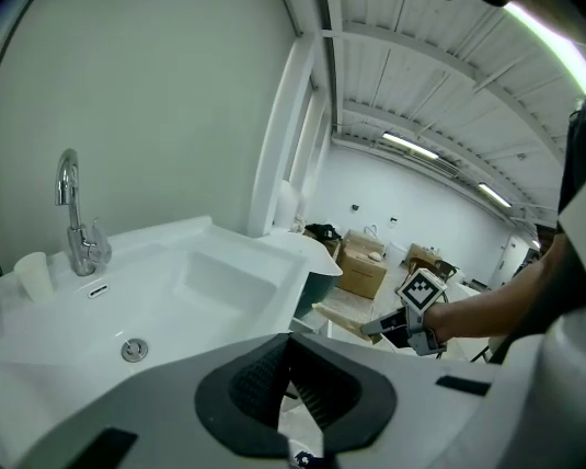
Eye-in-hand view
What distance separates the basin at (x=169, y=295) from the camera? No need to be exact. The basin at (x=169, y=295) sits about 40 cm away.
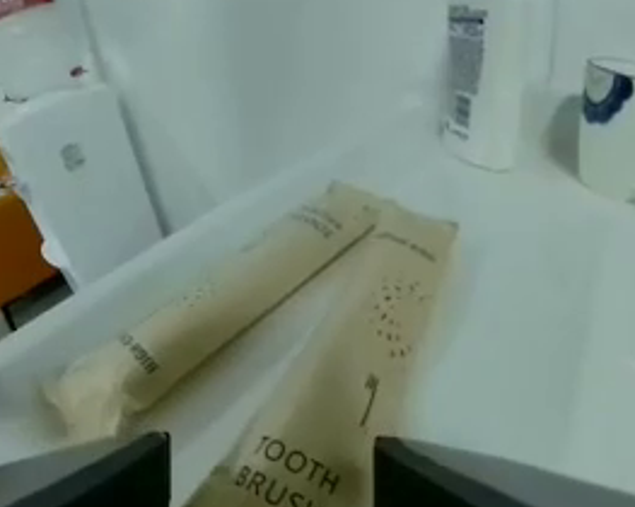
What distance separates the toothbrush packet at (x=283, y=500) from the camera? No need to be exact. The toothbrush packet at (x=283, y=500) sits about 10 cm away.
